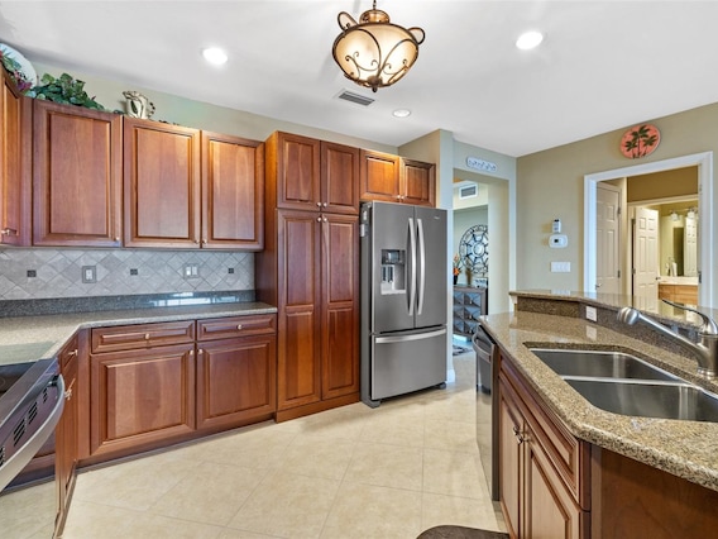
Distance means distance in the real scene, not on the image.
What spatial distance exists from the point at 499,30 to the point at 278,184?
1799 millimetres

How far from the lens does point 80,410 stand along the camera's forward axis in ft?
6.69

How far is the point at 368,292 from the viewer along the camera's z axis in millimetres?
3082

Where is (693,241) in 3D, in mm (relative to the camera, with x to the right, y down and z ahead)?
(5850, -496, 6070)

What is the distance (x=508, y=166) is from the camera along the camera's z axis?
15.0 ft

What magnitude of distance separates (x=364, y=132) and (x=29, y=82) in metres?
2.66

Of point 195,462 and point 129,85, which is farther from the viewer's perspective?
point 129,85

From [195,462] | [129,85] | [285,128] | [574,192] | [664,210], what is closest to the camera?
[195,462]

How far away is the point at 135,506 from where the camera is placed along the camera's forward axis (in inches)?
71.9

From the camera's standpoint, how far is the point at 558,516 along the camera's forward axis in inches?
39.4

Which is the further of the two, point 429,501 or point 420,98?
point 420,98

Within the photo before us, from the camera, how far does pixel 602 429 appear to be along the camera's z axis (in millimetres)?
806

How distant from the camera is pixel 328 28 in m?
2.09

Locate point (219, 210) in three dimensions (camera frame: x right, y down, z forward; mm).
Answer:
(-1116, -469, 2774)

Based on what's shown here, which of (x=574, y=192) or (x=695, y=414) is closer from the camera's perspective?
(x=695, y=414)

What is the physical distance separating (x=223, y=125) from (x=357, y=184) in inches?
51.4

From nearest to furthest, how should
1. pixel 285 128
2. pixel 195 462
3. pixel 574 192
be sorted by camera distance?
1. pixel 195 462
2. pixel 285 128
3. pixel 574 192

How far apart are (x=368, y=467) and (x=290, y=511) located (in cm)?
57

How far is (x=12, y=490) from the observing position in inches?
38.4

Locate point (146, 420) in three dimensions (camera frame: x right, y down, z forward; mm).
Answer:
(-1392, 988, 2267)

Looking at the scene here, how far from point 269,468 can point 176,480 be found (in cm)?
54

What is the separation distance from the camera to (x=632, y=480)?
31.8 inches

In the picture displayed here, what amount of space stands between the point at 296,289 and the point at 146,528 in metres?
1.68
